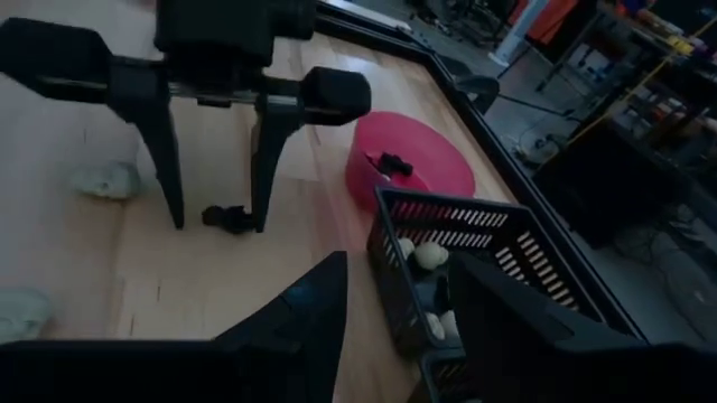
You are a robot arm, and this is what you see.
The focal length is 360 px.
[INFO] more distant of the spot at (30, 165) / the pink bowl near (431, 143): The pink bowl near (431, 143)
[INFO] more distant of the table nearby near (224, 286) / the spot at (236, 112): The spot at (236, 112)
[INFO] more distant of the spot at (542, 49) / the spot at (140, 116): The spot at (542, 49)
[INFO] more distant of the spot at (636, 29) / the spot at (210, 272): The spot at (636, 29)
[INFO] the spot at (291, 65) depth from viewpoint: 42.9 centimetres
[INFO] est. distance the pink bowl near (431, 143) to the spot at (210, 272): 24.4 centimetres
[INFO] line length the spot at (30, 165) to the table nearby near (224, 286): 13.5 centimetres
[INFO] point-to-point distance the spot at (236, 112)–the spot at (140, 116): 13.7 centimetres
